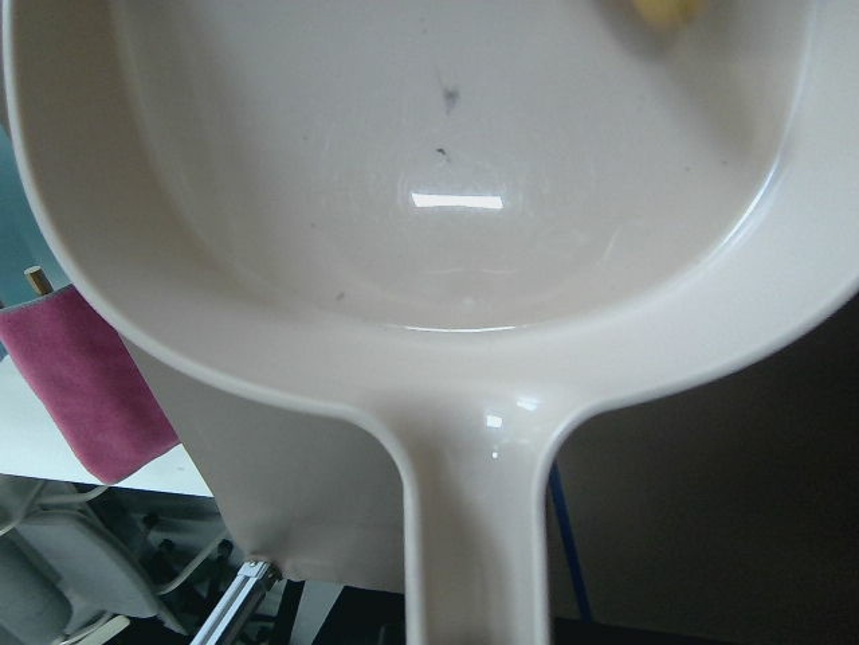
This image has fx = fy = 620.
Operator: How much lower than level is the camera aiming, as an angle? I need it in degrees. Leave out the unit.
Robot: 52
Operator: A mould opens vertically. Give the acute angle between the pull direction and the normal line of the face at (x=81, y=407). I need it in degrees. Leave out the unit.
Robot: 28
